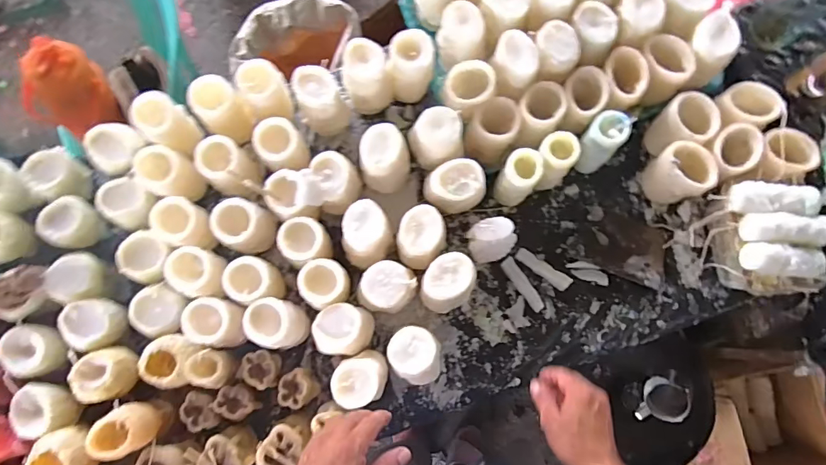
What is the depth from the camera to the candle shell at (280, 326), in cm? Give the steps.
Edges: (242, 323), (310, 323)
Actual size parallel to the image plane ≈ 9.5 cm
Size in pixels = 310 - 242 = 68 px
Focal length ≈ 450 px
Distance from the camera = focal length * actual size / size in pixels = 450 * 9.5 / 68 = 62.9 cm
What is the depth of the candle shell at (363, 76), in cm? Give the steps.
Edges: (358, 37), (372, 114)
Actual size parallel to the image plane ≈ 11.4 cm
Size in pixels = sqrt((372 - 358)^2 + (114 - 37)^2) = 78 px
Distance from the camera = focal length * actual size / size in pixels = 450 * 11.4 / 78 = 65.8 cm
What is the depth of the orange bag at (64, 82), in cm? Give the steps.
Edges: (20, 99), (117, 99)
Actual size parallel to the image plane ≈ 18.8 cm
Size in pixels = 117 - 20 = 97 px
Distance from the camera = focal length * actual size / size in pixels = 450 * 18.8 / 97 = 87.2 cm
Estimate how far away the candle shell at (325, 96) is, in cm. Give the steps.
Edges: (301, 66), (335, 134)
Actual size parallel to the image plane ≈ 11.3 cm
Size in pixels = sqrt((335 - 301)^2 + (134 - 66)^2) = 76 px
Distance from the camera = focal length * actual size / size in pixels = 450 * 11.3 / 76 = 66.9 cm
